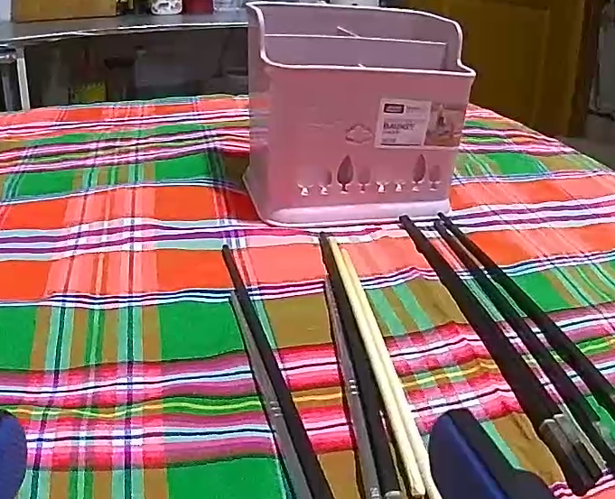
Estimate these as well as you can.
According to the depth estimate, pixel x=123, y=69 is 62 inches from the camera.
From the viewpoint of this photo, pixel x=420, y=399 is 10 inches away.
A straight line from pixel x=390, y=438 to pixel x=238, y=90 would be 64 inches long.
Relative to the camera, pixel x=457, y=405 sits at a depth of 9 inches.
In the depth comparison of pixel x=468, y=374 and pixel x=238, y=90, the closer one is pixel x=468, y=374.
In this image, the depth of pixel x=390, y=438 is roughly 9 inches.
